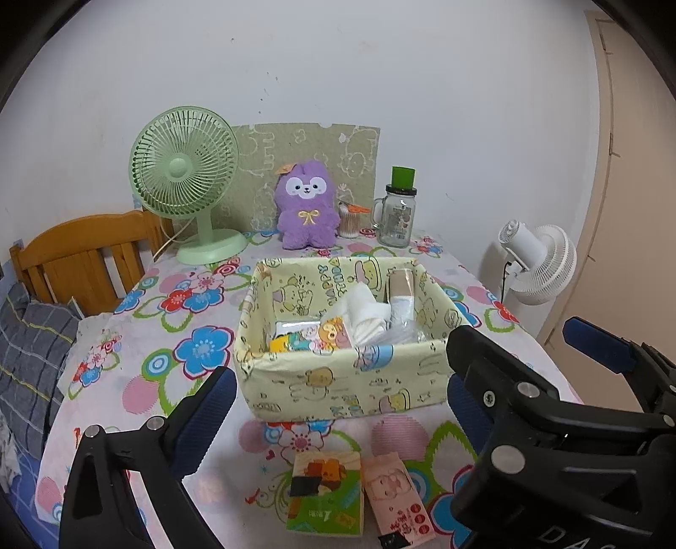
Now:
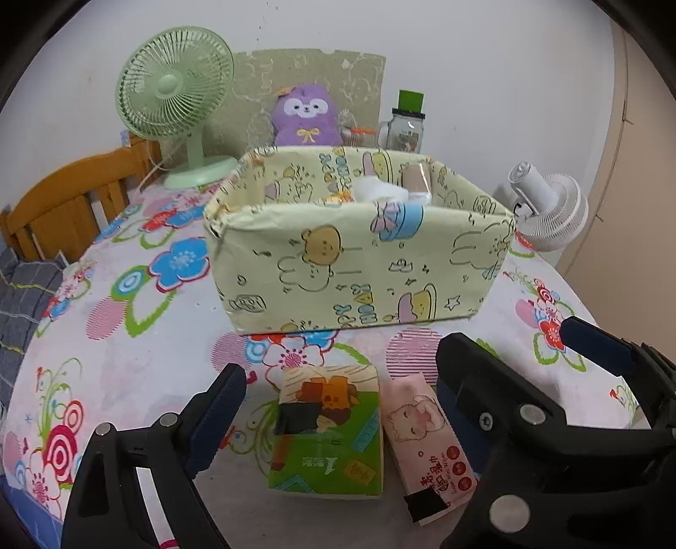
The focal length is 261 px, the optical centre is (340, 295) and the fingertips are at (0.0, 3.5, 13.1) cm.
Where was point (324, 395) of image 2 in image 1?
[323, 471]
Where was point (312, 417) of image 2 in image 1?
[315, 485]
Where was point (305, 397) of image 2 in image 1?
[310, 472]
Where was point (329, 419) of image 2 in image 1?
[326, 487]
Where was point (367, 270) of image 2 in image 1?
[353, 387]
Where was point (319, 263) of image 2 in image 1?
[318, 386]
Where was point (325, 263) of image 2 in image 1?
[322, 386]
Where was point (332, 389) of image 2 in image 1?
[328, 468]
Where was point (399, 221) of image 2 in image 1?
[374, 359]
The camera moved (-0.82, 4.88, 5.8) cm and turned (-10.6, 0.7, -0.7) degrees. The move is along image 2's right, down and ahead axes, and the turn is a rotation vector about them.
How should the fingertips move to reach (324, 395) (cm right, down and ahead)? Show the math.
Same point in image 1: (323, 471)
Lens distortion: too large to triangulate
Depth by eye ≈ 12.6 cm
Right of the camera ≈ -0.8 cm
Down from the camera ≈ 5.1 cm
Offset = (right, down, depth) - fingertips = (-0.8, 5.1, 12.6) - (0.0, 3.5, 13.1) = (-0.8, 1.6, -0.5) cm
If I closed now, would that point be between the fingertips? maybe
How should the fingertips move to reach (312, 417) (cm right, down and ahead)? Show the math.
Same point in image 1: (315, 485)
Lens distortion: too large to triangulate
Depth by eye ≈ 11.7 cm
Right of the camera ≈ -1.4 cm
Down from the camera ≈ 6.0 cm
Offset = (right, down, depth) - fingertips = (-1.4, 6.0, 11.7) - (0.0, 3.5, 13.1) = (-1.4, 2.5, -1.4) cm
If I closed now, would that point be between the fingertips? no
